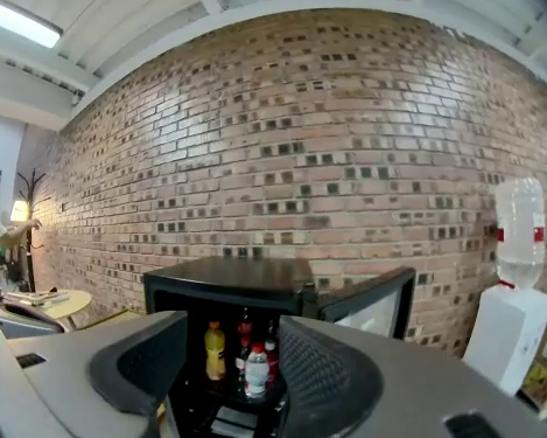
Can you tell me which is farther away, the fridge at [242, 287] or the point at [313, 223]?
The point at [313, 223].
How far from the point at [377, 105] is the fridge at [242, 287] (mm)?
About 892mm.
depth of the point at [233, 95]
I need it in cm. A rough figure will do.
About 76cm.
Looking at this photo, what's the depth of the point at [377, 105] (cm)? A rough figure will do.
About 67cm.
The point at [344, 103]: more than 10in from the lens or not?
Yes.
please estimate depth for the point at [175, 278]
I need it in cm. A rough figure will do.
About 32cm.
